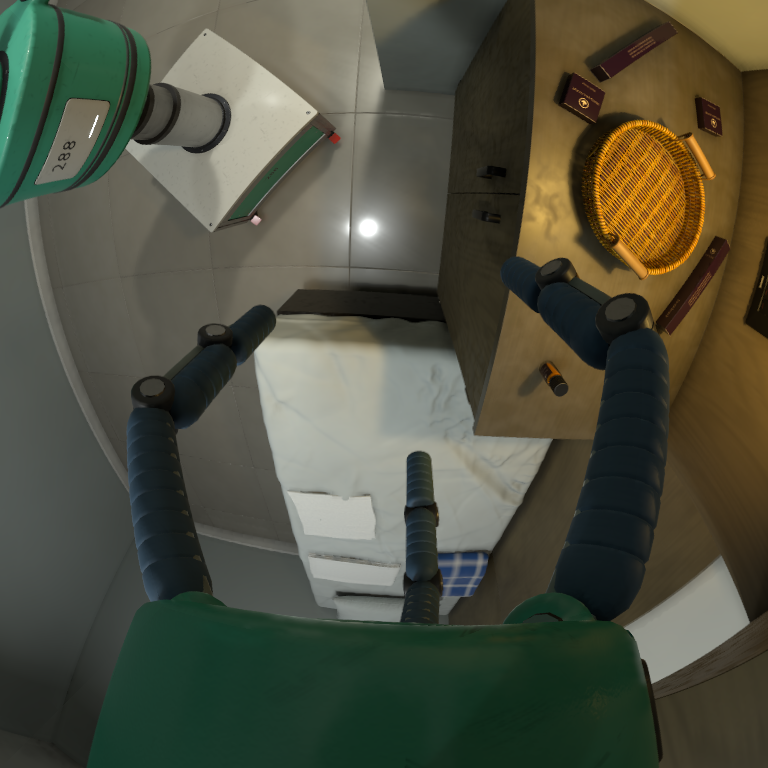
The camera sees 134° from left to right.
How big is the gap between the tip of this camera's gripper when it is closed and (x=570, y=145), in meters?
0.365

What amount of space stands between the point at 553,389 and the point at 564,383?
0.017 metres

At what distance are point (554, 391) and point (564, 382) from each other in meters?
0.018

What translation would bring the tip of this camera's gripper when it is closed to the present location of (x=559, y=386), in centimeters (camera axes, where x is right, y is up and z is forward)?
(22.2, -1.6, 22.2)

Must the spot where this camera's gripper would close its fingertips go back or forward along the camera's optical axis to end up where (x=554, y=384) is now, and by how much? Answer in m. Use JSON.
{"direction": "forward", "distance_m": 0.228}

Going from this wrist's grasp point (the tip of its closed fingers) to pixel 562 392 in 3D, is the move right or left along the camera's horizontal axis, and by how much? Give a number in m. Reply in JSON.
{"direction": "right", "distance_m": 0.230}

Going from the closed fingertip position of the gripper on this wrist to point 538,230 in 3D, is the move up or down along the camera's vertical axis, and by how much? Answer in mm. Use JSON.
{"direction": "up", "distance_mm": 175}

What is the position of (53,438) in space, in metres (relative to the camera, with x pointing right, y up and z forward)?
(-2.159, -0.356, 1.347)

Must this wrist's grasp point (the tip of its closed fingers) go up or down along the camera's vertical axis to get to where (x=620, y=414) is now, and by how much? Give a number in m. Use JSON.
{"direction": "down", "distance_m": 0.019}

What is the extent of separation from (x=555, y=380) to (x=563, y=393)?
0.069 ft

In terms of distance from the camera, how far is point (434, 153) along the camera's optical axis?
3.125ft

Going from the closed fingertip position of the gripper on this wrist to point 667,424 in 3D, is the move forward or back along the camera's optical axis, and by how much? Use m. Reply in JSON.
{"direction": "back", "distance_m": 0.121}

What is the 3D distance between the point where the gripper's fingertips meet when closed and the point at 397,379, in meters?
0.672

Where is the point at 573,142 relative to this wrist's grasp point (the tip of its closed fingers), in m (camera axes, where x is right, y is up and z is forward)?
(0.220, 0.277, 0.106)

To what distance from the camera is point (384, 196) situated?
105.2 centimetres

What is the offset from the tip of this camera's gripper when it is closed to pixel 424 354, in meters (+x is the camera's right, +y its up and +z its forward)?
(0.093, 0.060, 0.637)

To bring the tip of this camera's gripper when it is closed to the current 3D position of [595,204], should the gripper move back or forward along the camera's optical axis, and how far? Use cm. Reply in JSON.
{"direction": "forward", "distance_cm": 11.5}

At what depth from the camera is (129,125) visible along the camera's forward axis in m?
0.302

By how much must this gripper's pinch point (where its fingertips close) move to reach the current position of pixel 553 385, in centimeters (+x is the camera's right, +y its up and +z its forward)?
(21.7, -1.5, 23.0)

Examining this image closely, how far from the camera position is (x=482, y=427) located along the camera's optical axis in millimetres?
509
